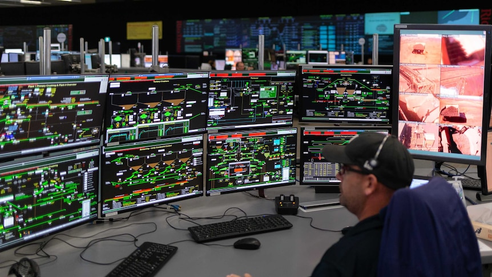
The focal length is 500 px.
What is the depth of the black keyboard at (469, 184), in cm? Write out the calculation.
Edge pixels: (461, 183), (481, 185)
Physical span ≈ 11.8 cm
Span in the image = √((481 − 461)² + (185 − 183)²) = 20 px
Depth = focal length × physical span ÷ span in the image = 500 × 11.8 ÷ 20 = 295.0 cm
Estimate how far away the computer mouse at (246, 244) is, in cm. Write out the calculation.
Edge pixels: (233, 243), (260, 243)
Physical span ≈ 11.2 cm
Span in the image = 260 − 233 = 27 px
Depth = focal length × physical span ÷ span in the image = 500 × 11.2 ÷ 27 = 207.4 cm
